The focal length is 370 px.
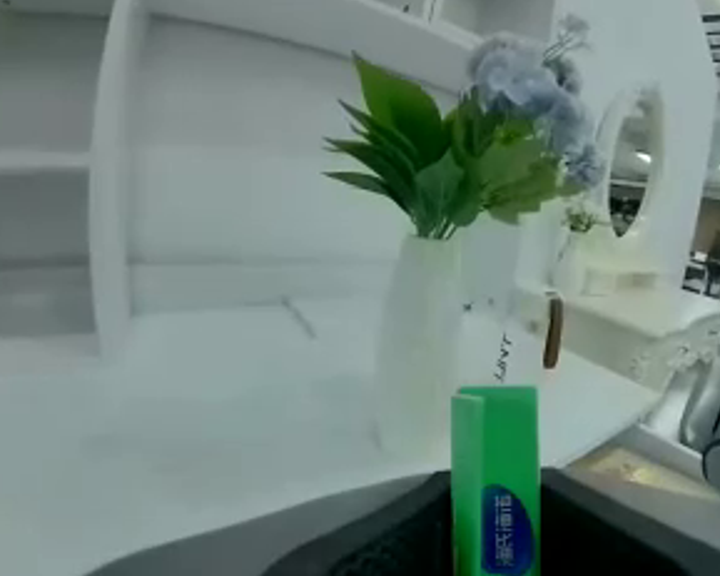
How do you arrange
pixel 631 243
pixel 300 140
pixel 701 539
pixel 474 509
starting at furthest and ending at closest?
pixel 631 243 → pixel 300 140 → pixel 474 509 → pixel 701 539

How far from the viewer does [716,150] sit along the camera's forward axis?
128.32 inches

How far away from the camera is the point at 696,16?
123.4 centimetres

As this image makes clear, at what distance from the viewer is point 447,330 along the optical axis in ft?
1.010

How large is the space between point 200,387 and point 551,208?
1.051 meters

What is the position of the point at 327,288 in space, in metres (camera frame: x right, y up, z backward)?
(-0.070, 0.000, -0.835)

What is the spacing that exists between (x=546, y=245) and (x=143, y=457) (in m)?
1.145

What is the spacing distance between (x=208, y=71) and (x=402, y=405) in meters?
0.654

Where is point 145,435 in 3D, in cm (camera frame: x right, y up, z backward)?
(-21.8, -14.0, -36.2)

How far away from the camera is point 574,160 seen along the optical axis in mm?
243

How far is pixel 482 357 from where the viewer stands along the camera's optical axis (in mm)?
576

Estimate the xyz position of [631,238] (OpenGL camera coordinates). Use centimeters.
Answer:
(112.3, 22.3, -129.7)

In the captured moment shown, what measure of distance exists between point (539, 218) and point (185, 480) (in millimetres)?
1088

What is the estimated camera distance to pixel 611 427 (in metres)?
0.384

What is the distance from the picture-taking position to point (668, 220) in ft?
4.788

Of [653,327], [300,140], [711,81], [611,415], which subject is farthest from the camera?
[711,81]

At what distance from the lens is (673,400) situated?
5.294 feet

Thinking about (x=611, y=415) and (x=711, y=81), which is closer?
(x=611, y=415)

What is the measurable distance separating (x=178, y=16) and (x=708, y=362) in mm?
2128

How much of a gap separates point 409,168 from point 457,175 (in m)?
0.041

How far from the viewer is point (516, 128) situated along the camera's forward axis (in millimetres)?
228

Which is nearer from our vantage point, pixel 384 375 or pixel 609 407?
pixel 384 375

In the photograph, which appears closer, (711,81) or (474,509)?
(474,509)
